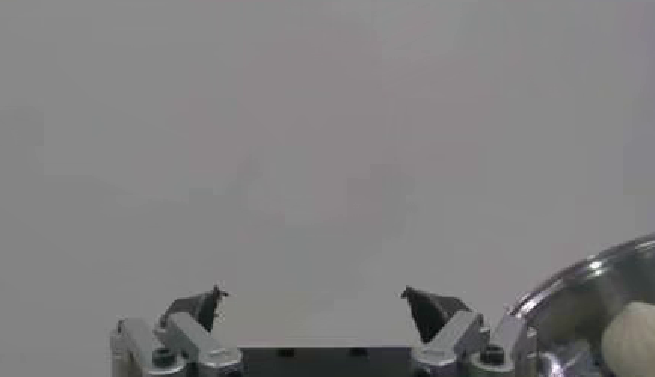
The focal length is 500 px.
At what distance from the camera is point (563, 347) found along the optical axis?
0.453m

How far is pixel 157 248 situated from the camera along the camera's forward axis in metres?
0.537

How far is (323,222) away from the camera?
568mm

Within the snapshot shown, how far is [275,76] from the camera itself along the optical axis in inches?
21.83

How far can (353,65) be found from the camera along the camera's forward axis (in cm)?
56.8

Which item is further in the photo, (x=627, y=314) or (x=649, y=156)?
(x=649, y=156)

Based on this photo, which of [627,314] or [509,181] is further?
[509,181]

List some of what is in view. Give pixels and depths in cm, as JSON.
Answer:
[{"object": "steamer", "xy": [648, 251], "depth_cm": 47.0}]

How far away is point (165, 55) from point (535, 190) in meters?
0.456

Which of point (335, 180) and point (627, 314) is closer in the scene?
point (627, 314)

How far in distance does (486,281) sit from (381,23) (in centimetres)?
32.4

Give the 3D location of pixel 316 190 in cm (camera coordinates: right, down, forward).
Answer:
(-1.4, 0.2, 56.6)

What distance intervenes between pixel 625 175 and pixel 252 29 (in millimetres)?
478

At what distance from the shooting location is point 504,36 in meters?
0.596

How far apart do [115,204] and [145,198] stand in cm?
3.3

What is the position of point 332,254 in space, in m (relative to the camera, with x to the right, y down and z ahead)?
(0.005, 0.075, 0.570)

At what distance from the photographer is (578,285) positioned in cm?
46.6

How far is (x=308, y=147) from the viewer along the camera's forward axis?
1.846 feet
